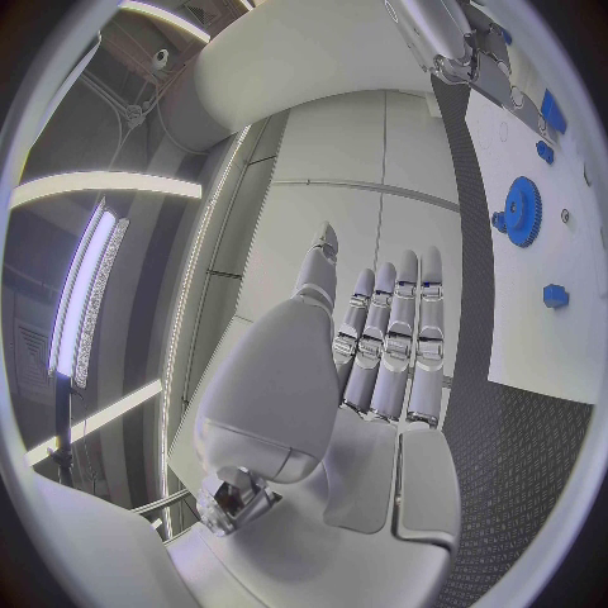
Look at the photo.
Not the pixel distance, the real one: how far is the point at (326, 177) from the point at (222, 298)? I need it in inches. 54.5 inches
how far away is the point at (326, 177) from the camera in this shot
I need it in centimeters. 103.4 centimeters
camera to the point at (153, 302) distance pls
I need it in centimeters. 136.9 centimeters
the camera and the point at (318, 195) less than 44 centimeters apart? no
